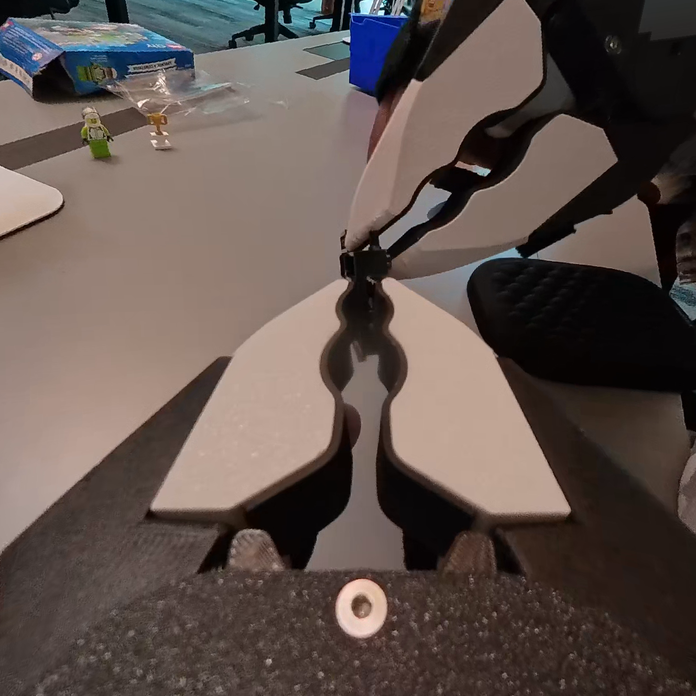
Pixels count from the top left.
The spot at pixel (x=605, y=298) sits 329 millimetres from the camera.
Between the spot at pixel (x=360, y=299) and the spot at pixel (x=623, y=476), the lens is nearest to the spot at pixel (x=623, y=476).
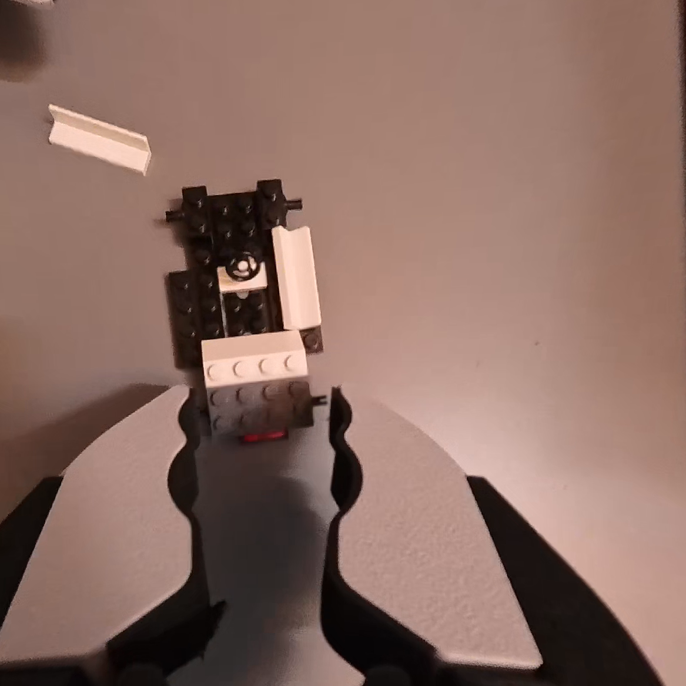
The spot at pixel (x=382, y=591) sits 68 millimetres from the camera.
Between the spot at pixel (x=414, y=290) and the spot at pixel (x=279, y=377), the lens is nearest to the spot at pixel (x=279, y=377).
